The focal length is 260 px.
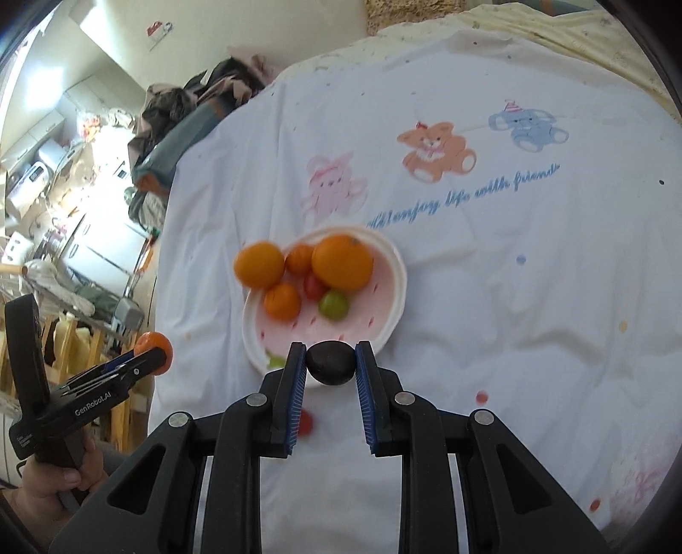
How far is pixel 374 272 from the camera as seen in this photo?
28.5 cm

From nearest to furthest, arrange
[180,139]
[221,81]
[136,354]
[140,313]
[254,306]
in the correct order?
[136,354] → [254,306] → [180,139] → [221,81] → [140,313]

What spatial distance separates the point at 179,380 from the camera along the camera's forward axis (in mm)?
315

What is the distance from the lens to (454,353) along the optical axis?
0.658 ft

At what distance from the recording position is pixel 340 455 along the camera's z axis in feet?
0.658

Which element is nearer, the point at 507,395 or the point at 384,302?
the point at 507,395

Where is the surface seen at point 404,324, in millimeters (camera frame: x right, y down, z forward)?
(68, 38, 236)

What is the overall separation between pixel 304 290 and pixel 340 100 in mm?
479

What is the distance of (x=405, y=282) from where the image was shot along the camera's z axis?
238 millimetres

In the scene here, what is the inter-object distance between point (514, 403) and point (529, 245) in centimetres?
15.0

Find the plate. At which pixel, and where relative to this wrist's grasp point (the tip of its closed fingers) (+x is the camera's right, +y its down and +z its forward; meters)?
(394, 294), offset (0.060, -0.026, 0.115)

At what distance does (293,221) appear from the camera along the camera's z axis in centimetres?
38.4

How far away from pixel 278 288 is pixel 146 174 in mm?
443

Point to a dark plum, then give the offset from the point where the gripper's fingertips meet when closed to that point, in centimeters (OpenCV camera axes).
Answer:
(330, 363), offset (-0.1, -0.1, -1.7)

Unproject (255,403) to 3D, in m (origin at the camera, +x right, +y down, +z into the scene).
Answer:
(-0.023, 0.037, 0.074)

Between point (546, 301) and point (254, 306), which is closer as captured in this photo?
point (546, 301)

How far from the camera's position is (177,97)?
23.83 inches

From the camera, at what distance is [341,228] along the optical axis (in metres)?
0.317

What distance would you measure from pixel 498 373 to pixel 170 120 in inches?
40.49
